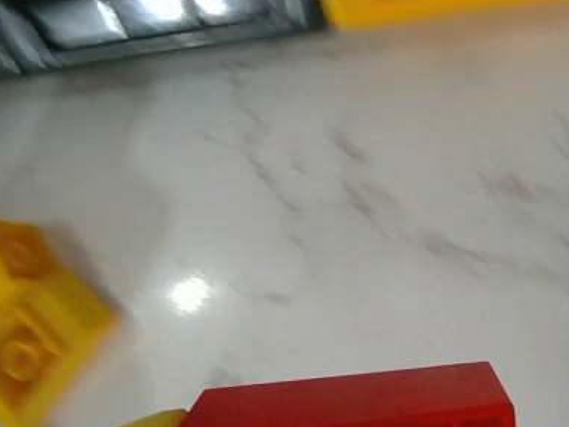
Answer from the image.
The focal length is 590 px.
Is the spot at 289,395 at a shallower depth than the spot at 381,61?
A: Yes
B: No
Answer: A
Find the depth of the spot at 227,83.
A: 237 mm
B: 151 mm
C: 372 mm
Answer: A
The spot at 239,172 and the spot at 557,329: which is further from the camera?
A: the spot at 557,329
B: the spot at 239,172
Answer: B
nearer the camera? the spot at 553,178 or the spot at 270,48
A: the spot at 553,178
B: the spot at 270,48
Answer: A
